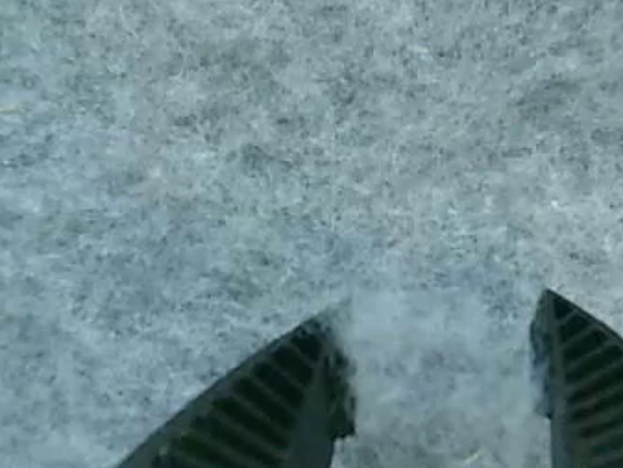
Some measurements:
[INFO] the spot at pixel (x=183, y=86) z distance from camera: 13.7 cm.
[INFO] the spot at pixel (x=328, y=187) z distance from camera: 13.3 cm.
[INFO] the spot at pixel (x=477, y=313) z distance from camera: 12.9 cm.
